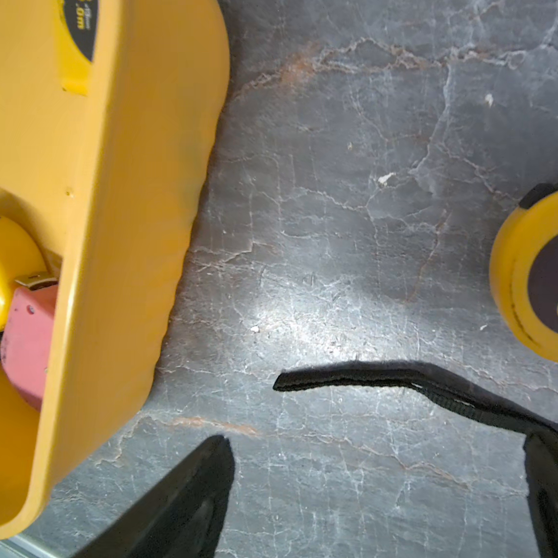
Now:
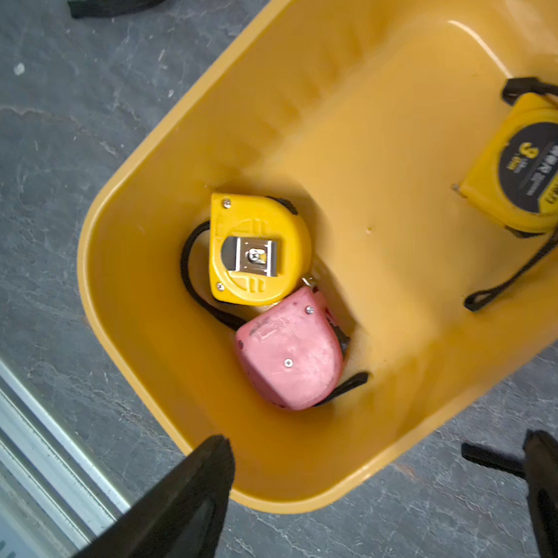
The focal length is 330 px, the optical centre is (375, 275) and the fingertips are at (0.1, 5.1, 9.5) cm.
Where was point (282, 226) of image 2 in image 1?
out of view
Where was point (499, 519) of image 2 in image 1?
[359, 441]
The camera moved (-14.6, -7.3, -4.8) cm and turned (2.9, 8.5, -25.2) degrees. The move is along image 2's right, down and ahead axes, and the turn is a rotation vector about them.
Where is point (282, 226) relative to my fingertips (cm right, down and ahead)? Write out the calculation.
Same point in image 1: out of view, so can't triangulate
Depth ≈ 18.1 cm
Right of the camera ≈ -5.1 cm
Down from the camera ≈ -2.5 cm
Offset = (right, down, depth) - fingertips = (-5.1, -2.5, 18.1) - (0.1, 5.1, 9.5) = (-5.2, -7.6, 8.6) cm
Between the fingers? no
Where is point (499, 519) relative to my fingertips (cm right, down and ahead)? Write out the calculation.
Same point in image 1: (359, 441)
Lens distortion: small
With the camera's turn undone = (359, 441) rotated by (-2.9, -8.5, 25.2) degrees = (232, 433)
Disparity in x = 232 - 499 = -267 px
Pixels from centre = 232 - 375 = -143 px
Depth = (focal length · move right - pixels from centre · move ahead) / disparity = (330 · (-14.6) - (-143) · (-4.8)) / (-267) = (-4818 - 686.4) / (-267) = -5504.4 / (-267) = 20.6 cm
Right of the camera ≈ 7.8 cm
Down from the camera ≈ 14.3 cm
Offset = (right, down, depth) - fingertips = (7.8, 14.3, 20.6) - (0.1, 5.1, 9.5) = (7.7, 9.2, 11.1) cm
Between the fingers? no
